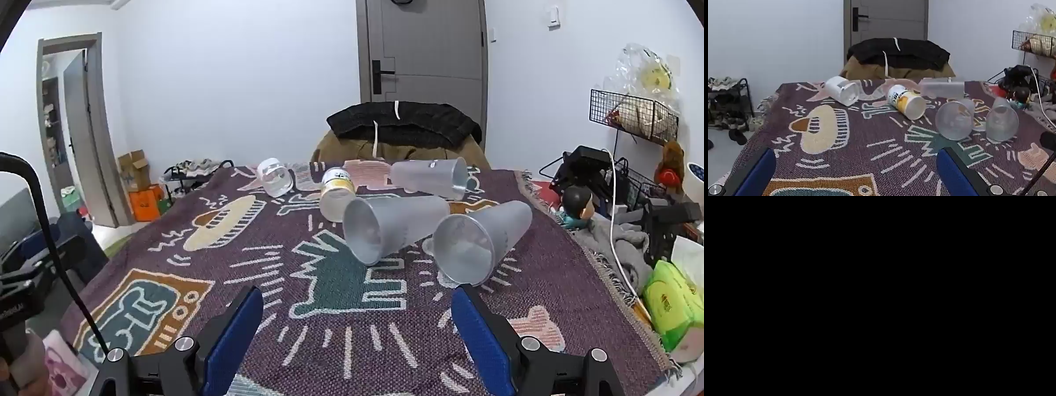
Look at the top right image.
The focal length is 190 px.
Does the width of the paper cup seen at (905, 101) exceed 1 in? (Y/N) Y
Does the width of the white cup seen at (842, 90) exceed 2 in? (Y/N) Y
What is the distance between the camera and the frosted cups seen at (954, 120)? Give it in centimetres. Approximately 37.9 cm.
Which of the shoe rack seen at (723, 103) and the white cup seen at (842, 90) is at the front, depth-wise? The white cup is closer to the camera.
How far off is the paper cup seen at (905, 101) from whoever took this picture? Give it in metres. Close to 0.465 m.
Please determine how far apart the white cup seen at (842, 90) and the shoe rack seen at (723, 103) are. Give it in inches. That's roughly 67.5 in.
